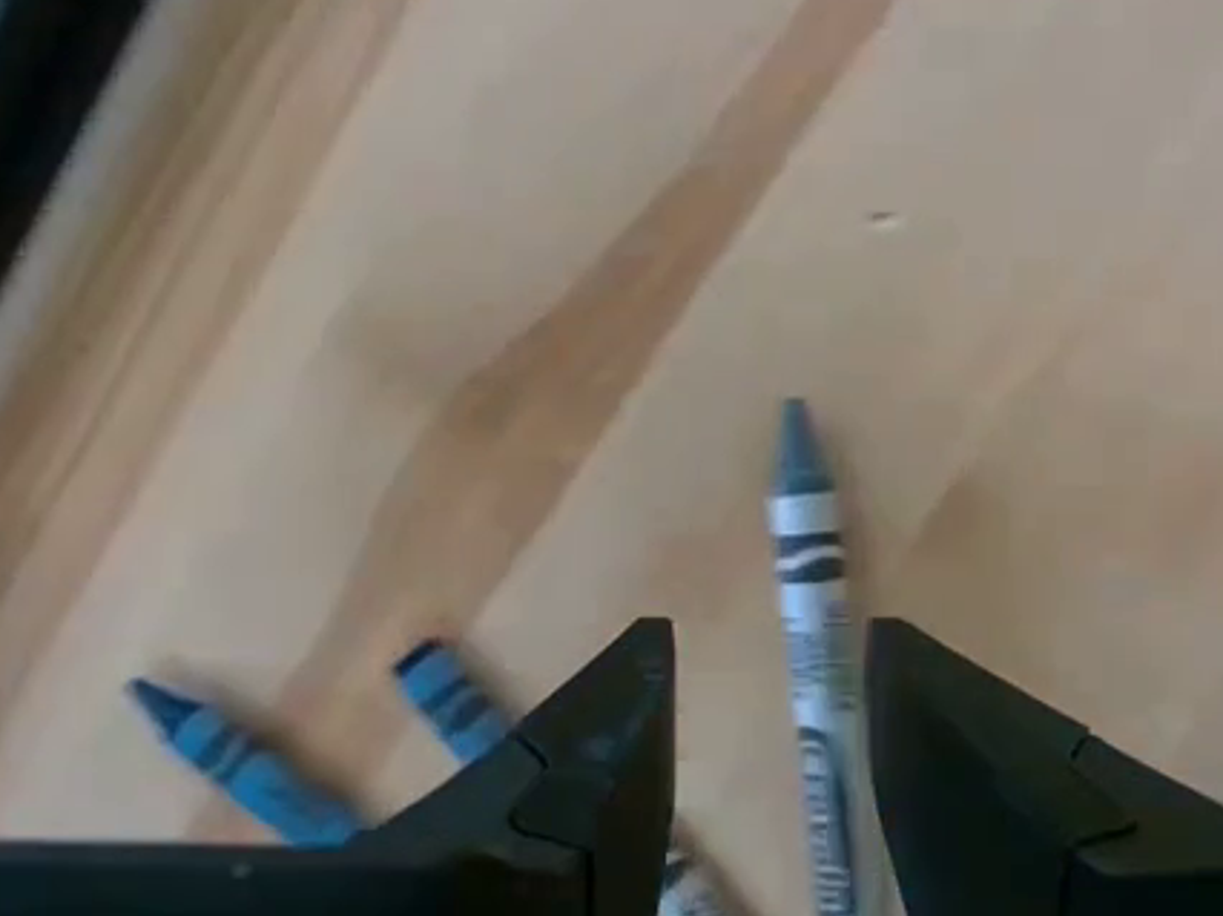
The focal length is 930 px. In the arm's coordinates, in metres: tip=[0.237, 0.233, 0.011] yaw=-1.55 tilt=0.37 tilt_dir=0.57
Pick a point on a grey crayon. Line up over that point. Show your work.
Grey crayon: at (811, 670)
Where the gripper would land: (793, 644)
Error right in the picture ≈ 0.002 m
Error up in the picture ≈ -0.003 m
Picture right, in the arm's axes = (cos(yaw), sin(yaw)) = (cos(-1.55), sin(-1.55)) = (0.021, -1.000)
Picture up, in the arm's axes = (-sin(yaw), cos(yaw)) = (1.000, 0.021)
Move = error right × picture right + error up × picture up = 0.002 × (0.021, -1.000) + (-0.003) × (1.000, 0.021) = (-0.003, -0.002) m
Goal = tip + move = (0.237, 0.233) + (-0.003, -0.002) = (0.234, 0.231) m
Distance to move = √((-0.003)² + (-0.002)²) = 0.004 m
Lined up before moving (within 0.02 m)? 0.004 < 0.02, so yes
